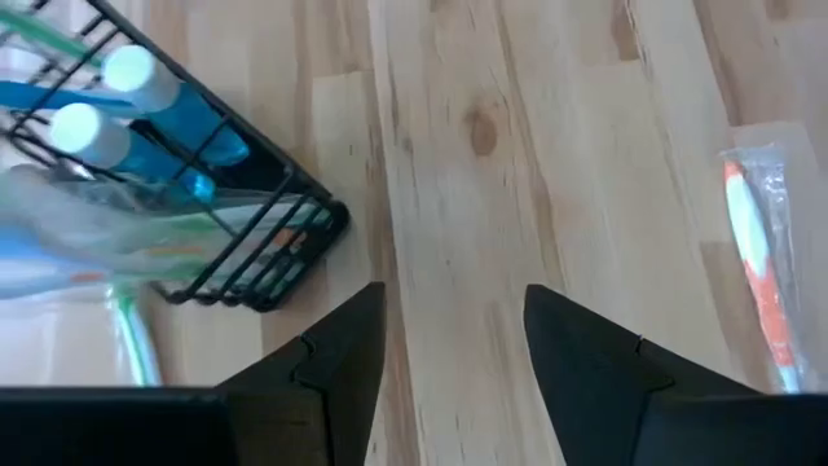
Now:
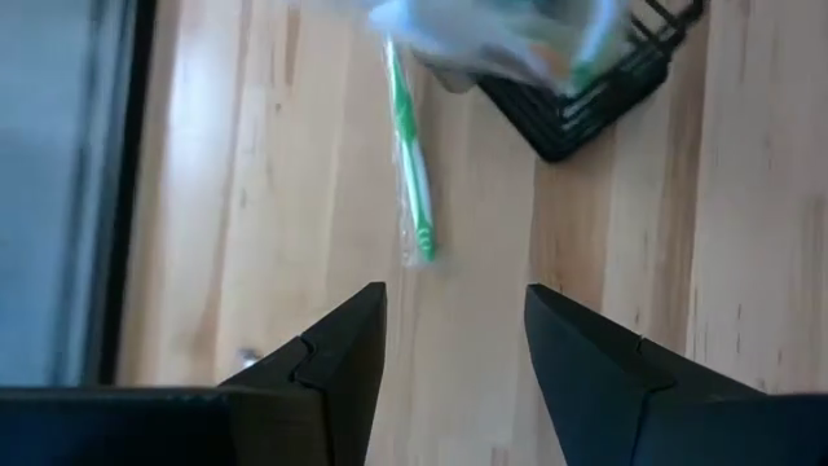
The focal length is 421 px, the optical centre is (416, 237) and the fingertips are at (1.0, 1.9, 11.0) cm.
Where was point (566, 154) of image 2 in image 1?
[278, 299]
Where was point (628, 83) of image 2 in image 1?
[319, 227]
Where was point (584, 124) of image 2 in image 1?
[286, 272]
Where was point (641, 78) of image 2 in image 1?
[329, 221]
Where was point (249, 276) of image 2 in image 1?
out of view
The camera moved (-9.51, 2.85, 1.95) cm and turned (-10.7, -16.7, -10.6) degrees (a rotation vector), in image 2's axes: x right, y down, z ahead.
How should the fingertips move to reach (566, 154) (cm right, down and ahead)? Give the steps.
Match in image 1: (278, 299)
Lens distortion: small
Without the rotation = (278, 299) rotated by (10.7, 16.7, 10.6) degrees = (404, 205)
Shift in x = 404 − 566 = -162 px
Pixels from centre = 404 − 416 = -12 px
Depth = (focal length × move right − pixels from centre × move ahead) / shift = (421 × (-9.51) − (-12) × 1.95) / (-162) = (-4003.71 − (-23.4)) / (-162) = -3980.31 / (-162) = 24.6 cm
Right of the camera = (x − centre x) × depth / focal length = (566 − 416) × 24.6 / 421 = 8.8 cm
Down from the camera = (y − centre y) × depth / focal length = (154 − 237) × 24.6 / 421 = -4.8 cm
From the fingertips = (right, down, depth) − fingertips = (8.8, -4.8, 24.6) − (1.0, 1.9, 11.0) = (7.8, -6.7, 13.6) cm
If I closed now, would that point be between the fingertips? no
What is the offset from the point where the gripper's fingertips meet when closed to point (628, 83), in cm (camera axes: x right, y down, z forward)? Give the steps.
Match in image 1: (319, 227)
Lens distortion: small
Without the rotation = (319, 227) rotated by (10.7, 16.7, 10.6) degrees = (453, 142)
Shift in x = 453 − 628 = -175 px
Pixels from centre = 453 − 416 = 37 px
Depth = (focal length × move right − pixels from centre × move ahead) / shift = (421 × (-9.51) − 37 × 1.95) / (-175) = (-4003.71 − 72.15) / (-175) = -4075.86 / (-175) = 23.3 cm
Right of the camera = (x − centre x) × depth / focal length = (628 − 416) × 23.3 / 421 = 11.7 cm
Down from the camera = (y − centre y) × depth / focal length = (83 − 237) × 23.3 / 421 = -8.5 cm
From the fingertips = (right, down, depth) − fingertips = (11.7, -8.5, 23.3) − (1.0, 1.9, 11.0) = (10.7, -10.4, 12.3) cm
If I closed now, would that point be between the fingertips? no
